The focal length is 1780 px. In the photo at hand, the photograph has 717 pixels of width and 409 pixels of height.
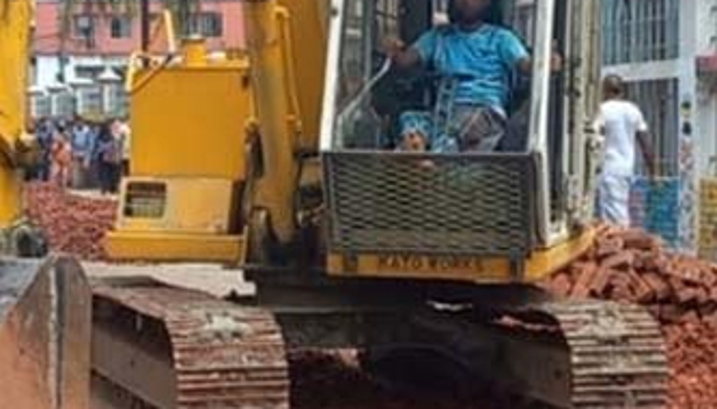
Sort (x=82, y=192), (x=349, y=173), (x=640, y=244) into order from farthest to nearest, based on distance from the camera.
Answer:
(x=82, y=192) > (x=640, y=244) > (x=349, y=173)

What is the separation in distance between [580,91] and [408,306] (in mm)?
1261

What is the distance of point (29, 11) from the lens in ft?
18.8

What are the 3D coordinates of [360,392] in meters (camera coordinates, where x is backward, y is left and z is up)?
(-9.02, -0.01, -0.96)

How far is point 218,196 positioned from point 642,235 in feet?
16.8

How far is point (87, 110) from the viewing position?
54221 mm

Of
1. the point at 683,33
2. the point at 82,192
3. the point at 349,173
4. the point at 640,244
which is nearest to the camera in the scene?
the point at 349,173

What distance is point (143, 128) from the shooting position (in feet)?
27.9

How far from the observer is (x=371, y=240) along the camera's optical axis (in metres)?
7.38

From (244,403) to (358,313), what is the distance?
3.92 ft

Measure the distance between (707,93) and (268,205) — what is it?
10.3 m

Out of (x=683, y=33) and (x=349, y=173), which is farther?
(x=683, y=33)

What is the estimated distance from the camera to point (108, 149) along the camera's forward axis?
3510 centimetres

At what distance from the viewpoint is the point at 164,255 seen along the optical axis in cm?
822

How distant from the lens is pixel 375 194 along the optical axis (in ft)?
24.2

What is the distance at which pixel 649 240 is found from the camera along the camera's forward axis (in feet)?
40.9

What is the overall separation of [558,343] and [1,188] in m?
3.06

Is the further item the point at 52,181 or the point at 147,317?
the point at 52,181

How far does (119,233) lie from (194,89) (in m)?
0.77

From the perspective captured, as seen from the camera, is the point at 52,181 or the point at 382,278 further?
the point at 52,181

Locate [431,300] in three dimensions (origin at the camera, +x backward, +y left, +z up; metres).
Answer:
(-8.18, -0.34, -0.44)

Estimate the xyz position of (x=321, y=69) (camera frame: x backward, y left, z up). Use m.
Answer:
(-8.00, 0.16, 0.61)

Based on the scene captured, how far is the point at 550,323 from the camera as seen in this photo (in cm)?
797
